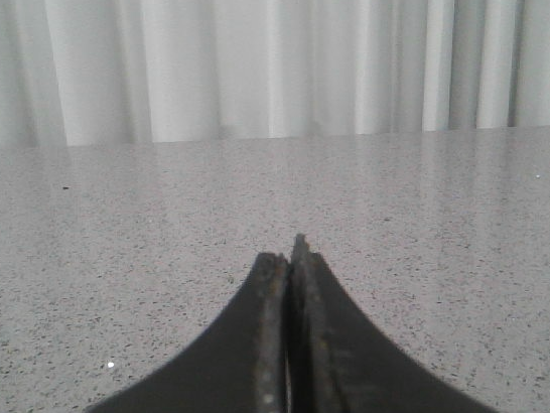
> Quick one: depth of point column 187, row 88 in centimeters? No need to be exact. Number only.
73
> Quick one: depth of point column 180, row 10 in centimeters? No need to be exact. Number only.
69
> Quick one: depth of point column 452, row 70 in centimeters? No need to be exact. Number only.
73
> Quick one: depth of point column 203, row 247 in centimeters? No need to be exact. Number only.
40
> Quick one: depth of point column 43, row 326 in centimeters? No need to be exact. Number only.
31
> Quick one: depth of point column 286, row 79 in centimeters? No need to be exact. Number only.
72
